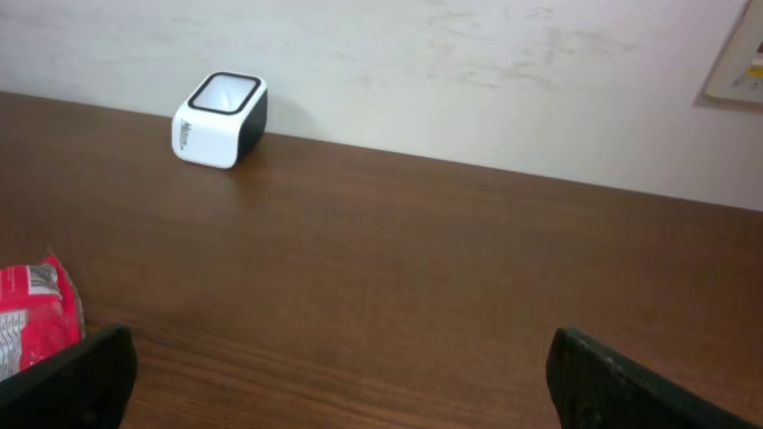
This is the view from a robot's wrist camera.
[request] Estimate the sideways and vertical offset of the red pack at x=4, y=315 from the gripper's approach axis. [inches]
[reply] It's 7.8 in to the left and 3.9 in down.
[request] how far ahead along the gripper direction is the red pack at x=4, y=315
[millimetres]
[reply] The red pack at x=4, y=315: 122 mm.
